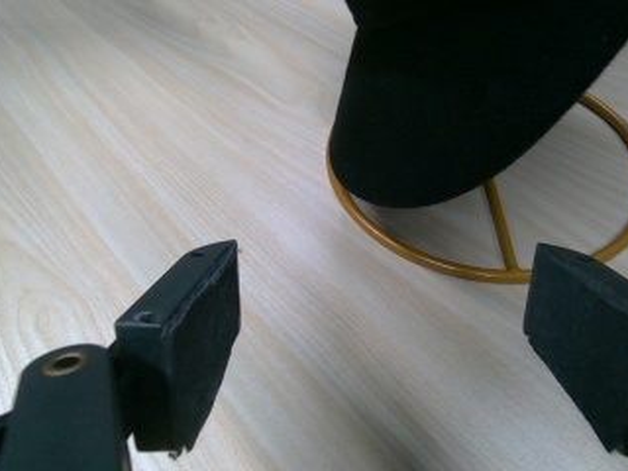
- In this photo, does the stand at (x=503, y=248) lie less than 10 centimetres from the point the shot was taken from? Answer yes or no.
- no
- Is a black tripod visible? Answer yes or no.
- no
